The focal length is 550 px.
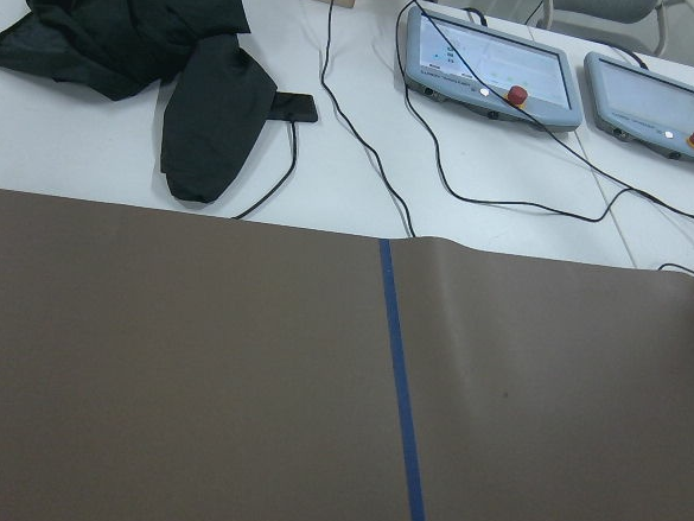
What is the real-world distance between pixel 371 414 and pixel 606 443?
0.20 m

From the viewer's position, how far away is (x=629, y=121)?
92.3 cm

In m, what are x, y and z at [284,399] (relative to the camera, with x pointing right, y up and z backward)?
(-0.045, -0.100, -0.398)

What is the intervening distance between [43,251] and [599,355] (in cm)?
47.6

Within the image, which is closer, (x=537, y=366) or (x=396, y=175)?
(x=537, y=366)

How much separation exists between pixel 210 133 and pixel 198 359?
0.33 meters

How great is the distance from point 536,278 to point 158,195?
0.41 metres

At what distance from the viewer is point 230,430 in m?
0.38

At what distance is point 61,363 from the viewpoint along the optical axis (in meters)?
0.37

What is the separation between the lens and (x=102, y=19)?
25.34 inches

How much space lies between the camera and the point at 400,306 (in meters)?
0.47

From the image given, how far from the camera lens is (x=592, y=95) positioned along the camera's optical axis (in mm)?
974

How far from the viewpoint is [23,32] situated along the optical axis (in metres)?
0.65

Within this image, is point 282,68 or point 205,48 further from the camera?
point 282,68

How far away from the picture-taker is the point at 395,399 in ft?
1.38

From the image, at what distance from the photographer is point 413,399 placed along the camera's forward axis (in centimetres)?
42.4

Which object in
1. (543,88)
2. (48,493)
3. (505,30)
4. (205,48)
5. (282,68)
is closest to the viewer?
(48,493)

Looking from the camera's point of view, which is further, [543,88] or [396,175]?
[543,88]

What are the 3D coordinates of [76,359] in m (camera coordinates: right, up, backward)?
(-0.185, -0.067, -0.379)

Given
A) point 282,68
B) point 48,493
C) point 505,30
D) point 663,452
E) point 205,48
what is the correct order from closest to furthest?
point 48,493
point 663,452
point 205,48
point 282,68
point 505,30

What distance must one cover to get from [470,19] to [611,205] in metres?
0.46

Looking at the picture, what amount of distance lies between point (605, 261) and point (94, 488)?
2.187 feet

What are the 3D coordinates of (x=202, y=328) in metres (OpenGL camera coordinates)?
(-0.109, -0.051, -0.415)
